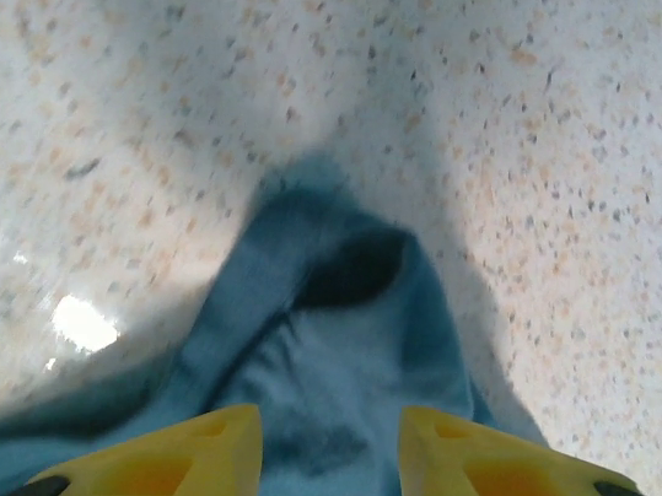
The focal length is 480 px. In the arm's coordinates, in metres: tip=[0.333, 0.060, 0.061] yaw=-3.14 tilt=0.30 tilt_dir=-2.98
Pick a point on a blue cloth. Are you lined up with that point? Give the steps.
Blue cloth: pixel (324, 325)
Going straight down, the gripper lands at: (280, 307)
Error right in the image ≈ 0.013 m
Error up in the image ≈ -0.007 m
Image right, in the arm's axes = (cos(yaw), sin(yaw)) = (cos(-3.14), sin(-3.14)) = (-1.000, -0.002)
Image up, in the arm's axes = (-sin(yaw), cos(yaw)) = (0.002, -1.000)
Move = error right · image right + error up · image up = 0.013 · (-1.000, -0.002) + (-0.007) · (0.002, -1.000) = (-0.013, 0.007) m
New position = tip + move = (0.333, 0.060) + (-0.013, 0.007) = (0.320, 0.067) m
Length of the move = √((-0.013)² + 0.007²) = 0.015 m
Lined up (within 0.02 m)? 0.015 < 0.02, so yes
